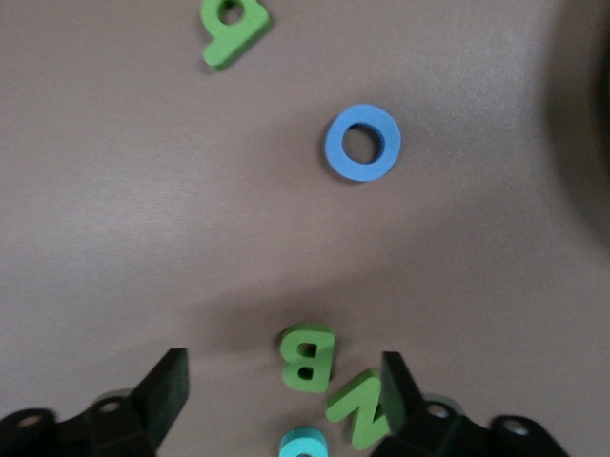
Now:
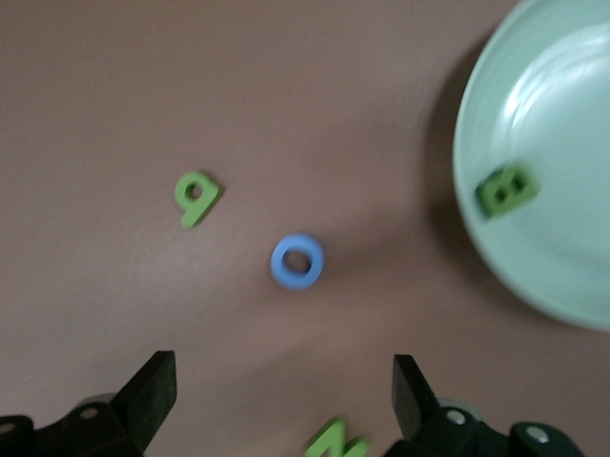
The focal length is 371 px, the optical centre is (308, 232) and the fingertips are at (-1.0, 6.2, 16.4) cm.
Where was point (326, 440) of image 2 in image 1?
[355, 398]
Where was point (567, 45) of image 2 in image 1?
out of view
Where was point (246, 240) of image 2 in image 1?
[295, 101]
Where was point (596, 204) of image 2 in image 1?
out of view
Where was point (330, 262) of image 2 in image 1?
[408, 150]
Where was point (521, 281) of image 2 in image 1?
out of view
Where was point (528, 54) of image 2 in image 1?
out of view
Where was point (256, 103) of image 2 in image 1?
out of view
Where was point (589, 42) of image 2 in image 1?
out of view
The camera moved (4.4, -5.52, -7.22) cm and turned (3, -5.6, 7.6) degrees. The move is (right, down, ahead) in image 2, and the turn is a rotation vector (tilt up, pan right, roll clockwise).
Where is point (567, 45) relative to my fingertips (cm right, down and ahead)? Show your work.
Same point in image 1: out of view, so can't triangulate
Depth by eye ≈ 21.3 cm
Right of the camera ≈ 15.1 cm
Down from the camera ≈ -10.9 cm
Offset = (right, down, depth) - fingertips = (15.1, -10.9, 21.3) - (-1.0, 6.2, 16.4) = (16.1, -17.1, 4.9) cm
Would closing now pinch that exact spot? no
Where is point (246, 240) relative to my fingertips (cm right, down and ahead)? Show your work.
Same point in image 1: (295, 101)
Lens distortion: small
Corrected for the turn = (295, 101) rotated by (-3, 5.6, -7.6) degrees = (315, 123)
Parallax in y = 123 - 240 = -117 px
Pixels from centre = 123 - 232 = -109 px
Depth = (focal length × move down - pixels from centre × move ahead) / parallax = (371 × (-5.52) - (-109) × (-7.22)) / (-117) = (-2047.92 - 786.98) / (-117) = -2834.9 / (-117) = 24.2 cm
Right of the camera = (x - centre x) × depth / focal length = (246 - 308) × 24.2 / 371 = -4.0 cm
Down from the camera = (y - centre y) × depth / focal length = (240 - 232) × 24.2 / 371 = 0.5 cm
Offset = (right, down, depth) - fingertips = (-4.0, 0.5, 24.2) - (-1.0, 6.2, 16.4) = (-3.0, -5.7, 7.8) cm
Would closing now pinch that exact spot? no
